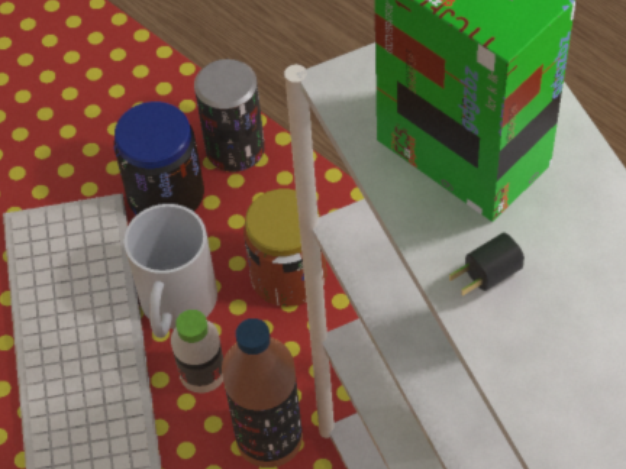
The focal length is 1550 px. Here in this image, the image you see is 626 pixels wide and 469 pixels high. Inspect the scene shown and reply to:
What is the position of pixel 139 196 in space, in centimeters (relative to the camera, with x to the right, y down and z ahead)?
(-18.2, -4.0, 163.4)

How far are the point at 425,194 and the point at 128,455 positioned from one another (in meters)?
0.62

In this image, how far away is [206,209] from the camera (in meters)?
1.69

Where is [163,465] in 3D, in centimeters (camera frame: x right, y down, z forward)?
(-14.8, 22.8, 152.3)

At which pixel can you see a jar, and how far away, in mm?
(277, 248), 1523 mm

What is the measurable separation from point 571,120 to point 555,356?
0.18 m

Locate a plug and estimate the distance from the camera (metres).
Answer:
[491,262], 0.944 metres

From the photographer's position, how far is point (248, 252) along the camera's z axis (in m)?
1.56

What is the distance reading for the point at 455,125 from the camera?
0.94 meters

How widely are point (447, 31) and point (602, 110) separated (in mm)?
2082

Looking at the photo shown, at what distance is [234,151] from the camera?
1674 millimetres

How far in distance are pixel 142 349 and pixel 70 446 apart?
0.13 m

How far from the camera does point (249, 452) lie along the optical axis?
1496mm

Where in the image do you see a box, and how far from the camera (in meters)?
[468,65], 0.885 meters

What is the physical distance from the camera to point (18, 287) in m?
1.62

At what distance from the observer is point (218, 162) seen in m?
1.70

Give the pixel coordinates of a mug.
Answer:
(167,249)

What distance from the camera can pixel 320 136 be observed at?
289.8cm
